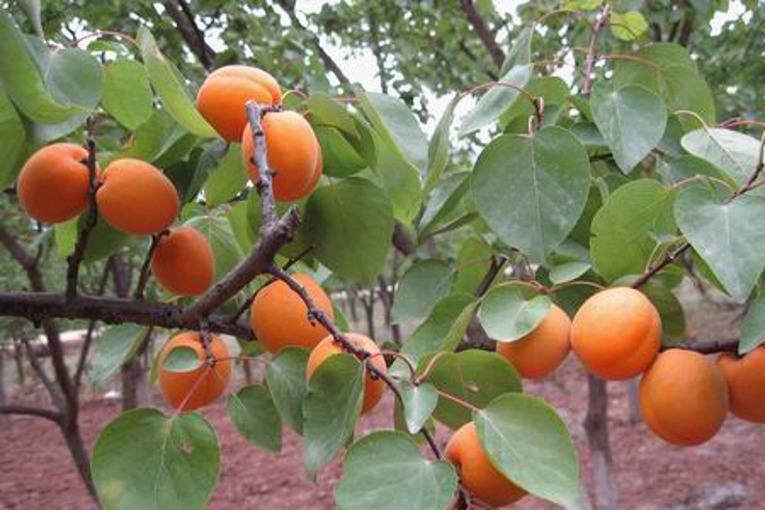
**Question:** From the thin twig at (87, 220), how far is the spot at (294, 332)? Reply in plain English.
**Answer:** The vector from the thin twig at (87, 220) to the spot at (294, 332) has a length of 4.7 inches.

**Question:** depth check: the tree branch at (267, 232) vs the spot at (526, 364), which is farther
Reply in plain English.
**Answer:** Looking at the tree branch at (267, 232) and the spot at (526, 364), the one further back is the spot at (526, 364).

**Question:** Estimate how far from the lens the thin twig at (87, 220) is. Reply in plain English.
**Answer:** The camera sees the thin twig at (87, 220) at a depth of 22.9 inches.

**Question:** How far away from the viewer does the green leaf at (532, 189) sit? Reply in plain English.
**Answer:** The green leaf at (532, 189) has a depth from the camera of 22.4 inches.

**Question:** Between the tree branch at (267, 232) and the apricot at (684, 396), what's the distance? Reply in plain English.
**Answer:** Measured point to point, the tree branch at (267, 232) and the apricot at (684, 396) are 8.3 inches apart.

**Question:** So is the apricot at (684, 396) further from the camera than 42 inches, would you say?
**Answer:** nope

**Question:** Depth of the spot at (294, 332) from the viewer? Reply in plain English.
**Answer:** The distance between the lens and the spot at (294, 332) is 23.2 inches.

